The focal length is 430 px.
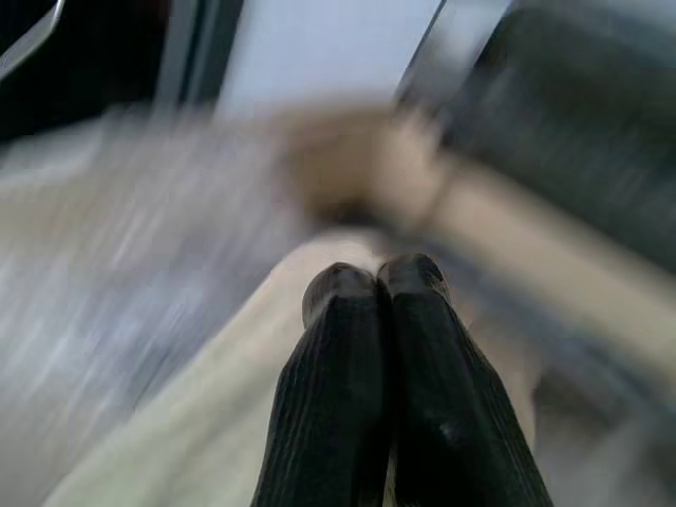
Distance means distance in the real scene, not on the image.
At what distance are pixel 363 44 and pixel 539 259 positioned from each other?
0.397 meters

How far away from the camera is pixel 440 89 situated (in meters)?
0.375

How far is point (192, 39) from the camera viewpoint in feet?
2.247

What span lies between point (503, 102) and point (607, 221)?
5.22 inches

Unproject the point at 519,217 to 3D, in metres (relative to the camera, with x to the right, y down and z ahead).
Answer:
(0.164, -0.028, 0.381)

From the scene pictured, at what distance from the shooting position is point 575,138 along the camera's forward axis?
0.350 metres

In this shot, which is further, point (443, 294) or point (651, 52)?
point (651, 52)

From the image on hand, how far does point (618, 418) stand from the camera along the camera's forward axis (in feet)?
1.251

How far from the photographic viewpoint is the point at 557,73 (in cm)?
34.6

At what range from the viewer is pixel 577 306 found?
1.281 ft

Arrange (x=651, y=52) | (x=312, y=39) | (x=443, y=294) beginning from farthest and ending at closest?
(x=312, y=39), (x=651, y=52), (x=443, y=294)

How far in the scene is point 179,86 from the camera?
722 millimetres

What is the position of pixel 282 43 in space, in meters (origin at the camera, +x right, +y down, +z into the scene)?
(-0.085, -0.322, 0.669)

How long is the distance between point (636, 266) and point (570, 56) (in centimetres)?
18.2

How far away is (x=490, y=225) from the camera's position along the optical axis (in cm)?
39.5

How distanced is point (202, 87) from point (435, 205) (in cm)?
50.6

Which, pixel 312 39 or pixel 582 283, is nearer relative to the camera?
pixel 582 283

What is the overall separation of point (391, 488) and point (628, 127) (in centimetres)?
38.0

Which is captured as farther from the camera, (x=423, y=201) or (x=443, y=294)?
(x=423, y=201)

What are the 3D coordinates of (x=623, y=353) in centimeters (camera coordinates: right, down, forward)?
(26.0, 9.5, 38.1)

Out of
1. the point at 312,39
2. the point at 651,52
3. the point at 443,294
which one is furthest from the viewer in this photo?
the point at 312,39

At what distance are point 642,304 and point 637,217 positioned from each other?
7.7cm

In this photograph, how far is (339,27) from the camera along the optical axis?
61.5 centimetres
